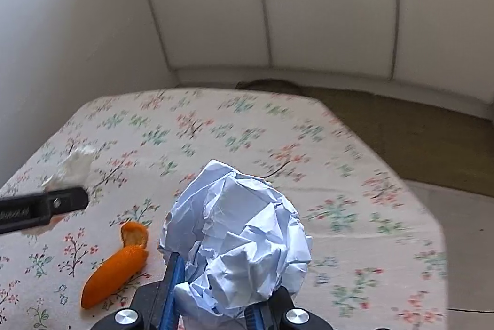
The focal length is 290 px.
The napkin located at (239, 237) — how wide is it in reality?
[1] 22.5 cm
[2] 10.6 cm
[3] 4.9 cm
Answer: [3]
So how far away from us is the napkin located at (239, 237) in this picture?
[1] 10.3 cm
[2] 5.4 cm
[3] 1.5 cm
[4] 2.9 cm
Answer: [1]
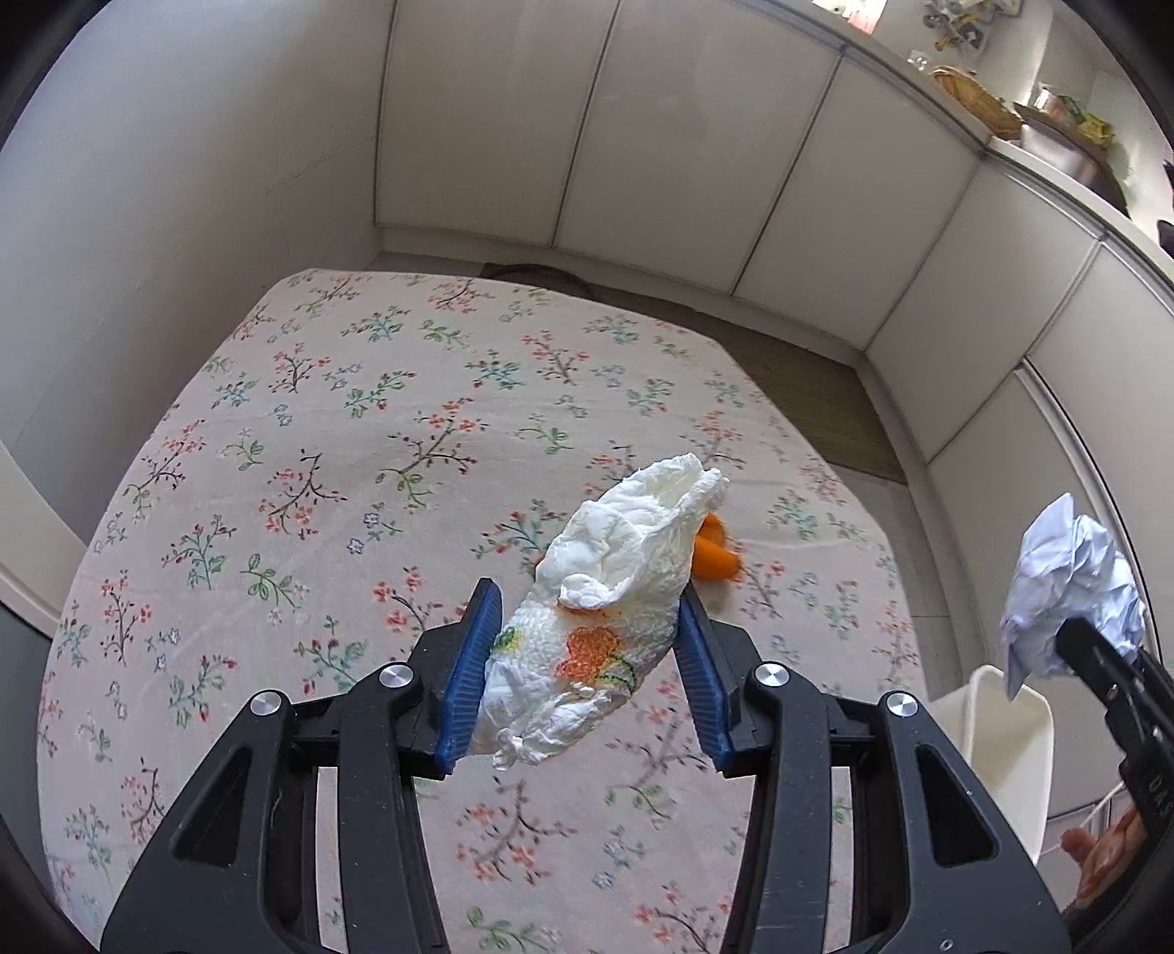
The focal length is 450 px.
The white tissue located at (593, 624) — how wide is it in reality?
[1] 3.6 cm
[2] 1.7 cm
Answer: [1]
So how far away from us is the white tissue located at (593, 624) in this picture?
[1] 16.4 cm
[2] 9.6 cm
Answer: [2]
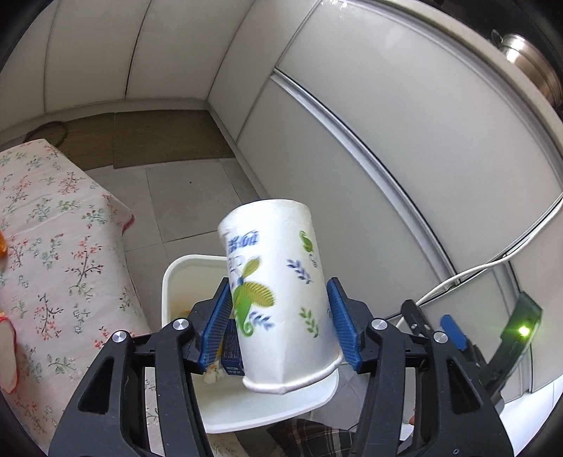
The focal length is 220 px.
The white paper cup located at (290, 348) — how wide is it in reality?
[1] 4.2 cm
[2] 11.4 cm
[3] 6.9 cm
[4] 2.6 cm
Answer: [1]
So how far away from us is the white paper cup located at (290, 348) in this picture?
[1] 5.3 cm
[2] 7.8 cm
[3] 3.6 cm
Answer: [2]
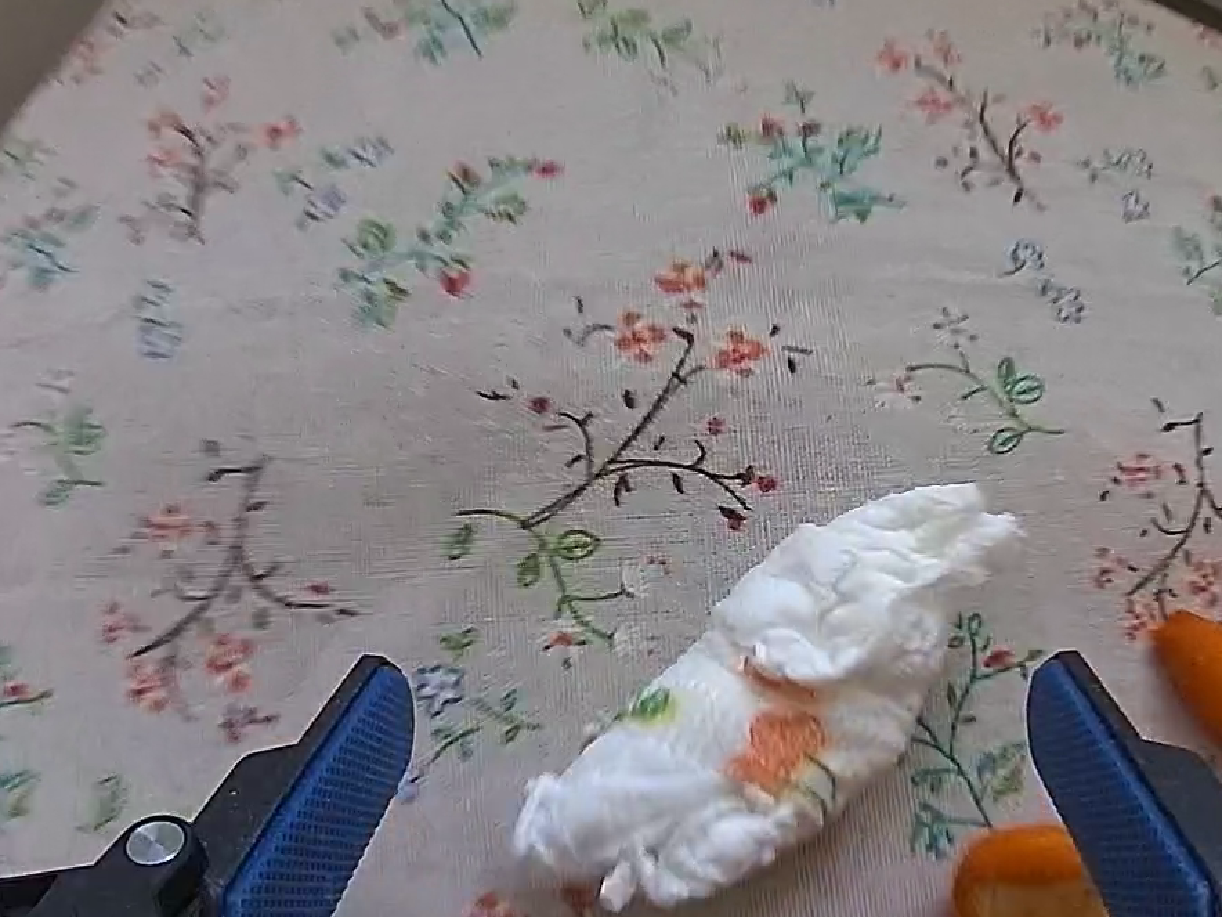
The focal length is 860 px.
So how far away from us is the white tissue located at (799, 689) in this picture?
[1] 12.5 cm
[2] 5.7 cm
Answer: [1]
